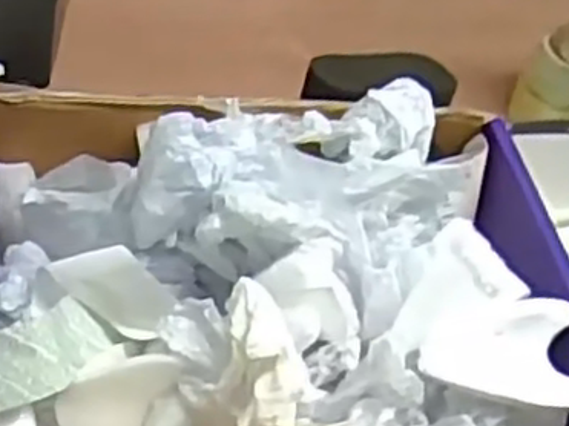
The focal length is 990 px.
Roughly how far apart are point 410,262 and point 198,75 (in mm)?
440

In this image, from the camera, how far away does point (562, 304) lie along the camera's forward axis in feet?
2.179

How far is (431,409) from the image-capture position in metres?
0.668

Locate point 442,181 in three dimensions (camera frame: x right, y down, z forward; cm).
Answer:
(10.3, -2.0, 70.2)

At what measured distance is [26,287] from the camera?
26.45 inches

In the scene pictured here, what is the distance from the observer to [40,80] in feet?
2.483

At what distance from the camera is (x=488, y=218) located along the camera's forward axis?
76.6cm

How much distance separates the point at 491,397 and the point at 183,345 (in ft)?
0.639

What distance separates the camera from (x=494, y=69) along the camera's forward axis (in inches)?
40.53

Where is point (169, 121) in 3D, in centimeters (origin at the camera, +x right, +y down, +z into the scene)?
(-7.6, -6.0, 65.2)

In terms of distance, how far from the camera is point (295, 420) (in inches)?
24.03

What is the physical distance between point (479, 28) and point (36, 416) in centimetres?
61.7

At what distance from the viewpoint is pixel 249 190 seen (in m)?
0.654

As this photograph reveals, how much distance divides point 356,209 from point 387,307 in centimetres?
7.1

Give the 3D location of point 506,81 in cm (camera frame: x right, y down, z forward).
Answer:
(20.9, -12.5, 103.0)

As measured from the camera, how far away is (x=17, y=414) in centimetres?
60.2
